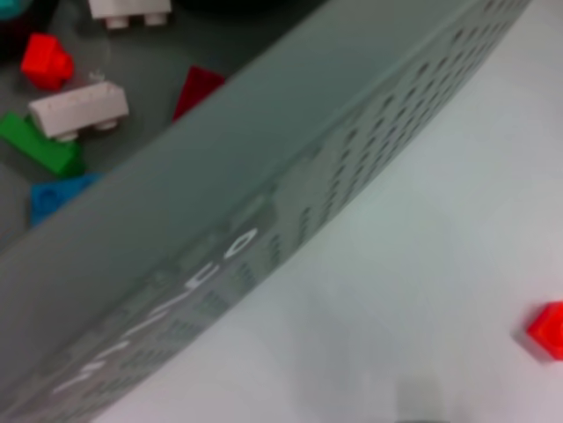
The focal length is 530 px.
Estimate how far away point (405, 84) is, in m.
0.103
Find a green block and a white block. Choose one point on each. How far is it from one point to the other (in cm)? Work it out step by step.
Green block: at (62, 158), depth: about 20.1 cm
White block: at (97, 105), depth: about 20.3 cm
Gap across the image: about 2.4 cm
Depth gap = 20.3 - 20.1 = 0.2 cm
Straight-line distance = sqrt(gap across the image^2 + depth gap^2) = sqrt(2.4^2 + 0.2^2) = 2.4 cm
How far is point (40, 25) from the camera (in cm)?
21.7
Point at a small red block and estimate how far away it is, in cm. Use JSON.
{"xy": [546, 330], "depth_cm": 19.3}
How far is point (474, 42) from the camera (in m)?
0.132
